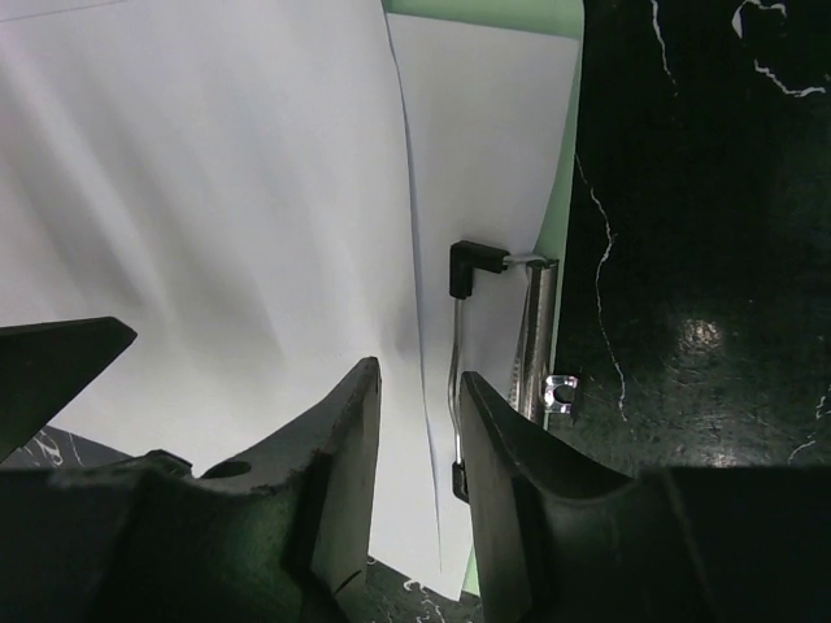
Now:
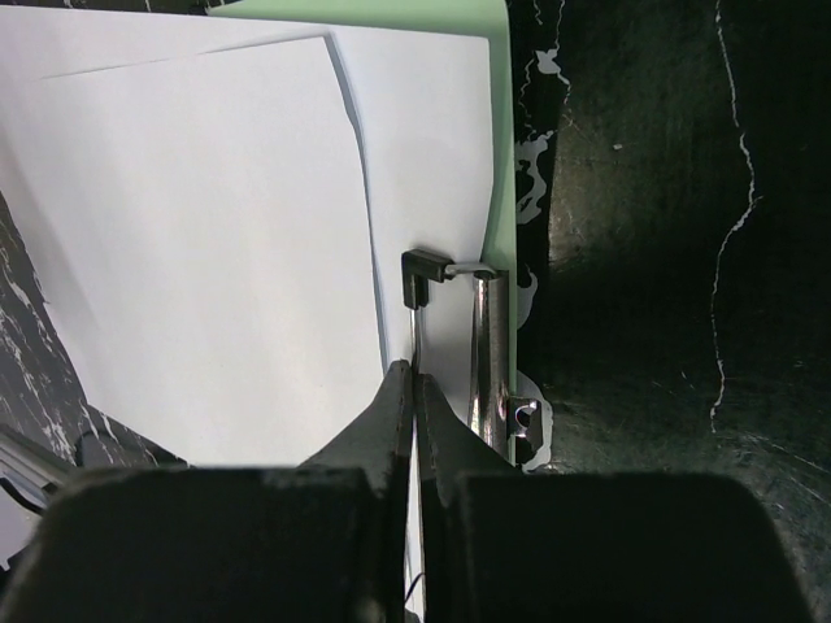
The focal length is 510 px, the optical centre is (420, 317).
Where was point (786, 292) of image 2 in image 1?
[651, 303]
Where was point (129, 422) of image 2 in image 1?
hidden
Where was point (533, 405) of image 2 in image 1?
moved
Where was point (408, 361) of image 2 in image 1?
moved
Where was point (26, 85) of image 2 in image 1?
out of view
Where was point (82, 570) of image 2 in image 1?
on the gripper
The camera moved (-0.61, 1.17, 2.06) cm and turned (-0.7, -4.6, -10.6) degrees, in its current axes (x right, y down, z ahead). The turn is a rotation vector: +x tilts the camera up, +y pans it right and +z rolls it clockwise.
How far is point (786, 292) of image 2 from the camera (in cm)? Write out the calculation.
Match in image 1: (651, 303)
Lens distortion: small
Without the rotation = (651, 303) rotated by (0.7, 4.6, 10.6) degrees = (701, 344)
Disparity in x = 701 - 786 = -85 px
Pixels from centre = 701 - 420 = 281 px
Depth = (focal length · move right - pixels from centre · move ahead) / disparity = (510 · (-0.61) - 281 · 2.06) / (-85) = (-311.1 - 578.86) / (-85) = -889.96 / (-85) = 10.5 cm
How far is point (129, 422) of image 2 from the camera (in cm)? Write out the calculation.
Match in image 1: hidden, so can't triangulate
Estimated depth ≈ 33.5 cm
